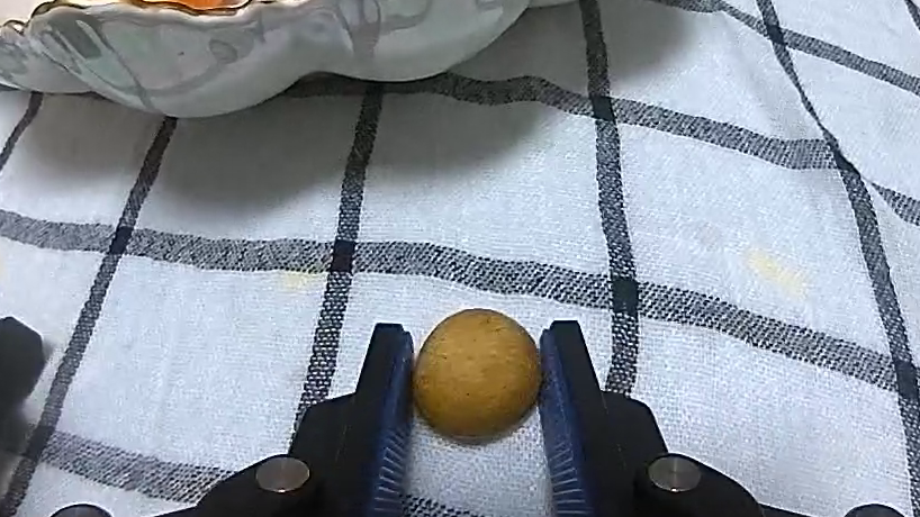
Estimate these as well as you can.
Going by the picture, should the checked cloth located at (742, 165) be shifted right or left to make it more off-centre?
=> right
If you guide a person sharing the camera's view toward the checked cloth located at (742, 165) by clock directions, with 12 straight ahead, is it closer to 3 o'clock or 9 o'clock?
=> 3 o'clock
